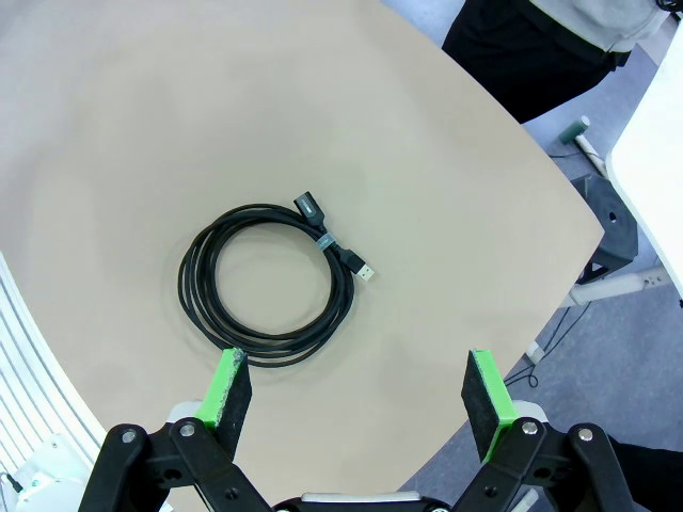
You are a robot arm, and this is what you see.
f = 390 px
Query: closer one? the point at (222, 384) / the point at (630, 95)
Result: The point at (222, 384)
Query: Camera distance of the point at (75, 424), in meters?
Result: 0.429 m
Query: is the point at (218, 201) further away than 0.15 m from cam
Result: Yep
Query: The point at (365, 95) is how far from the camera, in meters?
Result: 0.424 m
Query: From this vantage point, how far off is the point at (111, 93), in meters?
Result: 0.385 m
